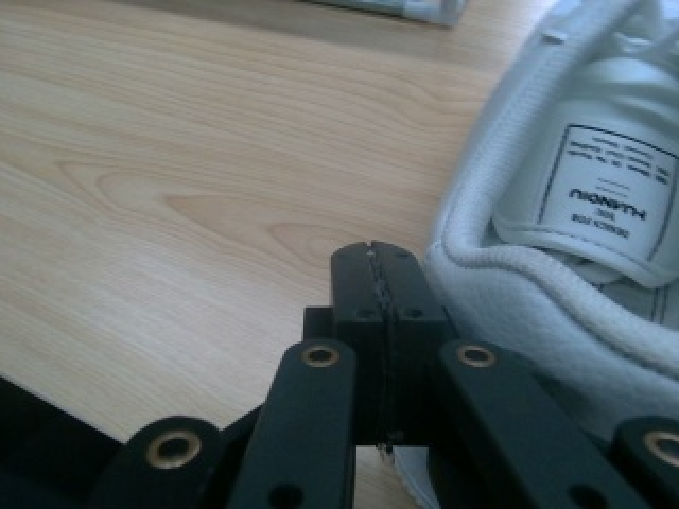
### Please give distance of the point at (529, 433) from the point at (132, 476).
[A] 25 mm
[B] 7 mm
[C] 13 mm
[D] 47 mm
[D]

### Of the point at (132, 476) and the point at (111, 342), which is a longer way from the camera?
[A] the point at (111, 342)
[B] the point at (132, 476)
[A]

### In this picture, how far from the camera is the point at (262, 367)?
[A] 316 mm
[B] 174 mm
[B]

### Checking: how far is the point at (529, 433) from my camera right now?
[A] 85 mm
[B] 56 mm
[C] 202 mm
[D] 131 mm
[B]

